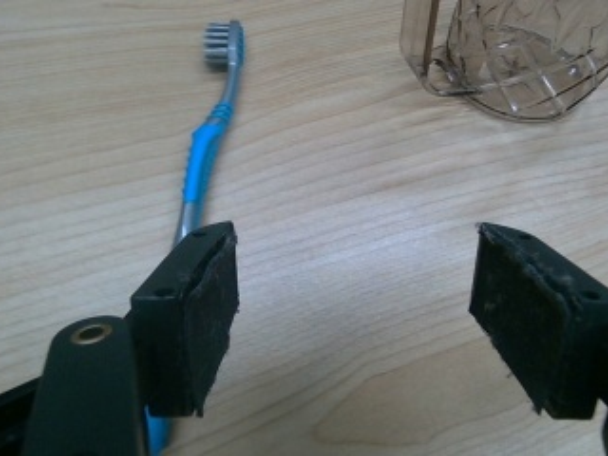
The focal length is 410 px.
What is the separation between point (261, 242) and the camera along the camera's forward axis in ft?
0.497

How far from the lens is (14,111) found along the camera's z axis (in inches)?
7.11

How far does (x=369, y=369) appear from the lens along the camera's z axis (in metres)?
0.130

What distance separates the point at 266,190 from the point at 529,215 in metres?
0.104

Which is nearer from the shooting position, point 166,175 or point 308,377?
point 308,377

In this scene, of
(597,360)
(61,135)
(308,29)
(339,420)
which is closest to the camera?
(597,360)

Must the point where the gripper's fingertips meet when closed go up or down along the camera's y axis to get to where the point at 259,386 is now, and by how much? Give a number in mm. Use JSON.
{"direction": "down", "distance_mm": 41}

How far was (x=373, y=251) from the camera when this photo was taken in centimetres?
15.1

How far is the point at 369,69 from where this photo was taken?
0.648 feet

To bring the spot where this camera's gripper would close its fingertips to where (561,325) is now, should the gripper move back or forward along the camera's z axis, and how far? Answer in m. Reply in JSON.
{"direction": "back", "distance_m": 0.045}

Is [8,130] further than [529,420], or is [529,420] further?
[8,130]

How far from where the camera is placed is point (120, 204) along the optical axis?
159 millimetres

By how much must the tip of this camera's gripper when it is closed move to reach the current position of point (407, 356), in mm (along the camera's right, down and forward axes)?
(20, 34, 19)

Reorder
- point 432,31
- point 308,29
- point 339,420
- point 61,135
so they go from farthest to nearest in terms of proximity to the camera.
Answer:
1. point 308,29
2. point 61,135
3. point 432,31
4. point 339,420

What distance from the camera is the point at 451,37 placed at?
0.607ft

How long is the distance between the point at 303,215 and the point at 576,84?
0.405ft

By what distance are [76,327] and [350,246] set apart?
0.100m

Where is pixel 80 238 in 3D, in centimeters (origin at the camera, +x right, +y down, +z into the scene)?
(-8.1, 0.4, 15.1)

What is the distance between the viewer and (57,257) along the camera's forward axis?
0.484 ft

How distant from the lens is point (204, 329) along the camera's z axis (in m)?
0.078

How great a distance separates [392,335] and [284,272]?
43 mm

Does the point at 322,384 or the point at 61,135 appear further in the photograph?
the point at 61,135

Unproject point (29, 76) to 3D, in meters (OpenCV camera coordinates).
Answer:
(-0.125, -0.069, 0.190)

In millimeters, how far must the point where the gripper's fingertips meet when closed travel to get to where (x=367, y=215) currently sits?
48

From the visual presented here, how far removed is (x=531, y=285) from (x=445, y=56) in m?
0.145

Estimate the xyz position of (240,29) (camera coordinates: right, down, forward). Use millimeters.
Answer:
(-30, -93, 195)

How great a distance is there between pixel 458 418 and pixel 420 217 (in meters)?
0.071
